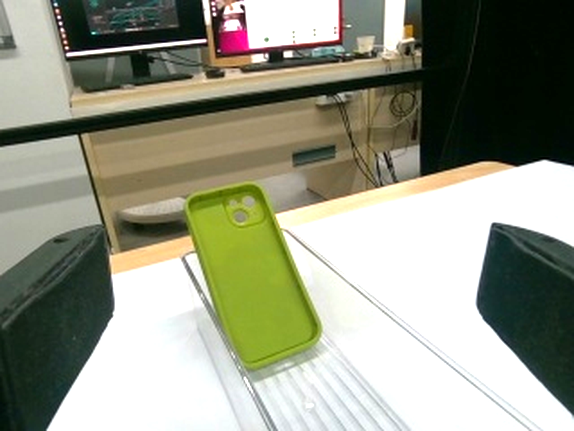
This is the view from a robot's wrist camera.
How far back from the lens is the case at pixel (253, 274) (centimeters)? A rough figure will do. 32
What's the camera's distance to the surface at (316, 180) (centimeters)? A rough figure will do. 226
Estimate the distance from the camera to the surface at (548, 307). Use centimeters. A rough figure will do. 8
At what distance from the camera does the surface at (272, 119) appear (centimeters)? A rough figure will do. 155
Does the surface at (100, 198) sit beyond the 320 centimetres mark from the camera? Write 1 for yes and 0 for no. 0
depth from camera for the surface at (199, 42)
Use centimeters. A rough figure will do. 168
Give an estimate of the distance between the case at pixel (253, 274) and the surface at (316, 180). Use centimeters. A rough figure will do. 196
